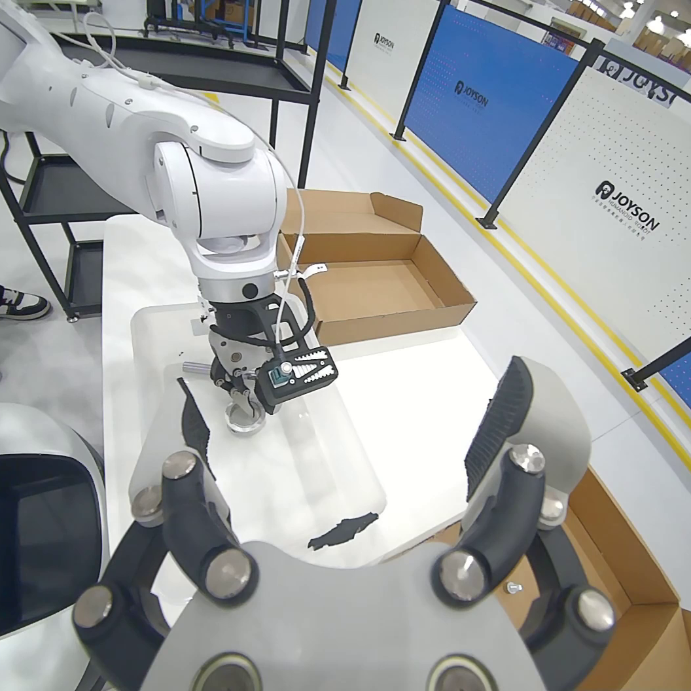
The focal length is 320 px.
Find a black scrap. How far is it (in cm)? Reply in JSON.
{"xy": [343, 527], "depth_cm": 28.9}
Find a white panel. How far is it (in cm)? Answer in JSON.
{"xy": [635, 197], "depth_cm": 169.0}
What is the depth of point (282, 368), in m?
0.274
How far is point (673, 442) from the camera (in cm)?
153.1
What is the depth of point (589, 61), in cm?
167.6
